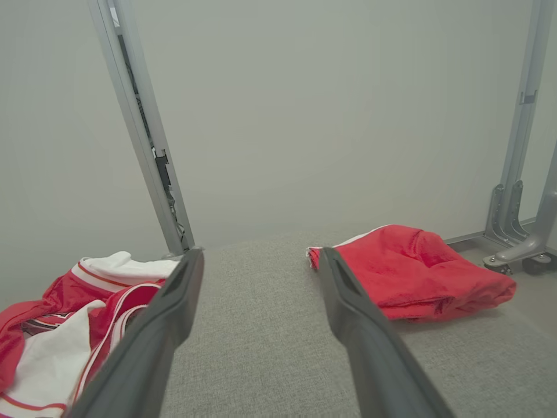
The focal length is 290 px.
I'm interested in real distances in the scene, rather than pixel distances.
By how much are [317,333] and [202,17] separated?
0.63 meters

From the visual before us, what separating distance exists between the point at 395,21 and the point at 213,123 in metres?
0.48

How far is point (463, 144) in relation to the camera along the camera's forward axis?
824 millimetres

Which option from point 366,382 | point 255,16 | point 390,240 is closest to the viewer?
point 366,382

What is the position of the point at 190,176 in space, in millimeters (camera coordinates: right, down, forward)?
(-217, -80, 689)

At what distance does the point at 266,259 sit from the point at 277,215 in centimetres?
37.1

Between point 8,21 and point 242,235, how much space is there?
67.1 centimetres

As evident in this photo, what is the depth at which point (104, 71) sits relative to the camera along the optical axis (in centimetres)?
56.6

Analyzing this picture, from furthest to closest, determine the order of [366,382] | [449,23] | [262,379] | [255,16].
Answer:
[449,23] > [255,16] > [262,379] > [366,382]

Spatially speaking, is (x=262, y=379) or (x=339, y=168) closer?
(x=262, y=379)

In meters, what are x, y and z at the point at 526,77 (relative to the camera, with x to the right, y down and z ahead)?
(0.645, -0.343, 0.766)

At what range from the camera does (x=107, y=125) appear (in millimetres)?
600

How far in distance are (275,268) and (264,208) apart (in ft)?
1.28

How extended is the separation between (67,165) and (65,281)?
0.40 meters

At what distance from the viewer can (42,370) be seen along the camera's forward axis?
22.9cm

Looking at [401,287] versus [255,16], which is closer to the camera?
[401,287]

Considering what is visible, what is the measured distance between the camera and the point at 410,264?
289 mm

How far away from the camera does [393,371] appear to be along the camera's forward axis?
6.3 centimetres

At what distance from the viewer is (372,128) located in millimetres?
750

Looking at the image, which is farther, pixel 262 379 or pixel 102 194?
pixel 102 194

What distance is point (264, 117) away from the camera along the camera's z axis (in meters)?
0.68

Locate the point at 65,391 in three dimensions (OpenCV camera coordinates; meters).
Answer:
(-0.171, 0.147, 0.212)

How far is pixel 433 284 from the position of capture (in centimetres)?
25.6
